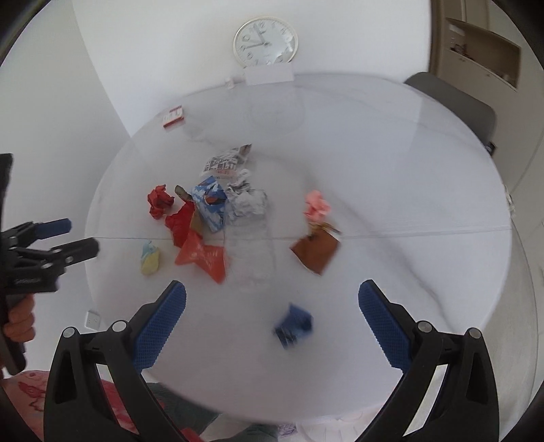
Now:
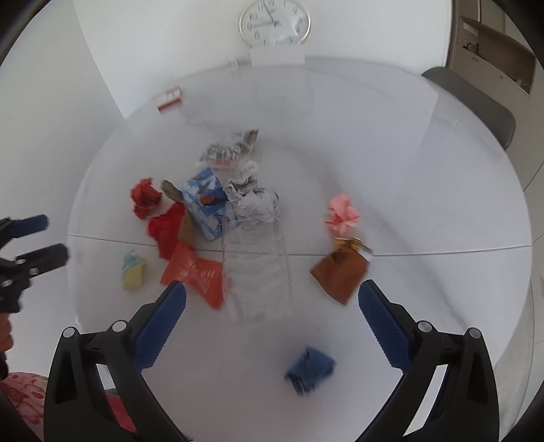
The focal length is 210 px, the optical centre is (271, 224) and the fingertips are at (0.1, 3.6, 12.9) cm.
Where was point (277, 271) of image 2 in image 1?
[265, 251]
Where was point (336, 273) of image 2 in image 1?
[311, 250]
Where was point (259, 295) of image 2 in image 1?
[252, 270]
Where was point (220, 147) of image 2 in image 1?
[220, 159]
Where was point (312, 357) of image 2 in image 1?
[294, 314]
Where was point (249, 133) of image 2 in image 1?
[244, 147]
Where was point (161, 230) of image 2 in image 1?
[174, 225]
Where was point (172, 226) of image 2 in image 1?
[183, 223]
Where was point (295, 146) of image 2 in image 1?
[282, 156]
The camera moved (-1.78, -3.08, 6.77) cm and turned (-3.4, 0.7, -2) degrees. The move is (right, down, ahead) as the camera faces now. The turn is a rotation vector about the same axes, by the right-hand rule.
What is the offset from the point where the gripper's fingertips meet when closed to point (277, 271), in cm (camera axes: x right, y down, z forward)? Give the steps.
Match in image 1: (265, 251)
Lens distortion: small
With the camera's turn undone = (265, 251) rotated by (3.4, -0.7, 2) degrees = (262, 238)
Parallax in y = 238 - 271 = -33 px
Pixels from centre = 238 - 224 = 14 px
Depth = (focal length × move down - pixels from centre × move ahead) / parallax = (210 × (-3.08) - 14 × 6.77) / (-33) = (-646.8 - 94.78) / (-33) = -741.58 / (-33) = 22.5 cm
Right of the camera = (x - centre x) × depth / focal length = (277 - 271) × 22.5 / 210 = 0.6 cm
Down from the camera = (y - centre y) × depth / focal length = (271 - 224) × 22.5 / 210 = 5.0 cm
Offset = (right, down, depth) - fingertips = (0.6, 5.0, 22.5) - (0.1, 3.6, 12.9) = (0.5, 1.4, 9.6) cm
If I closed now, would that point be between the fingertips? no
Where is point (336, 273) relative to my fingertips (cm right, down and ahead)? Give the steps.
Match in image 1: (311, 250)
Lens distortion: too large to triangulate
Depth by eye ≈ 19.6 cm
Right of the camera ≈ 6.4 cm
Down from the camera ≈ 4.8 cm
Offset = (right, down, depth) - fingertips = (6.4, 4.8, 19.6) - (0.1, 3.6, 12.9) = (6.3, 1.2, 6.7) cm
If I closed now, would that point be between the fingertips? no
